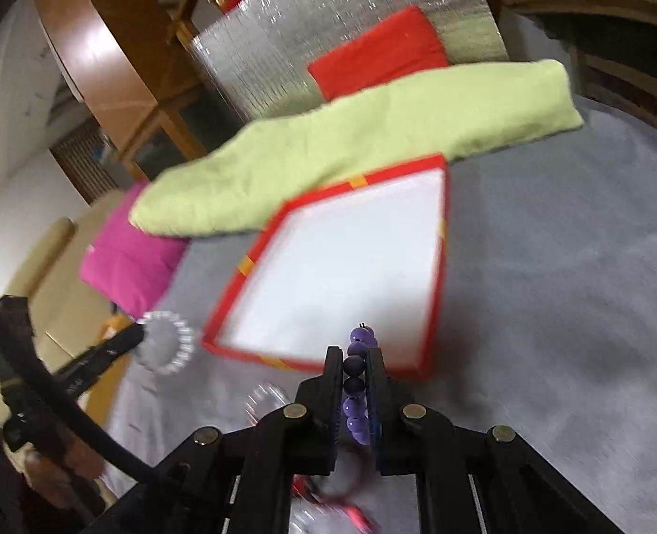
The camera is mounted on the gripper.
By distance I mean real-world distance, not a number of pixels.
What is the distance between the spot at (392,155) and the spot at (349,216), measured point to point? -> 108 mm
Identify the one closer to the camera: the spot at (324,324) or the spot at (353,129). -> the spot at (324,324)
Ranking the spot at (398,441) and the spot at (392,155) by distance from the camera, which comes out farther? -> the spot at (392,155)
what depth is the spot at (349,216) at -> 365 mm
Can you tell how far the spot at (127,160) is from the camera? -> 953 mm
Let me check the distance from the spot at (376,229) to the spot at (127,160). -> 1189 mm
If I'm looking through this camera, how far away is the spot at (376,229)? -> 318 mm
